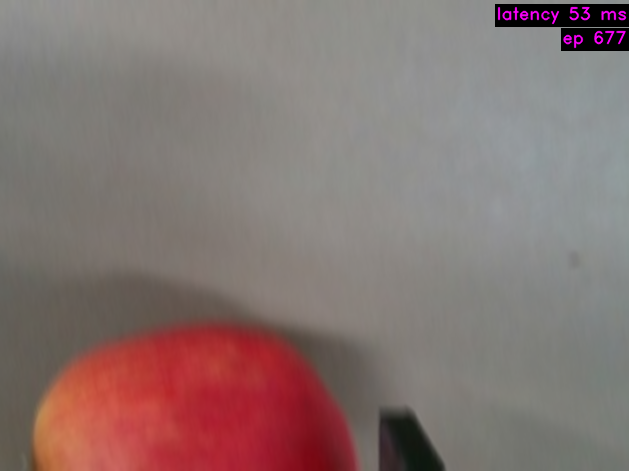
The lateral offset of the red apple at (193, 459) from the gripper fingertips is 0.2 in to the right.
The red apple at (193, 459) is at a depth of 5.2 in.
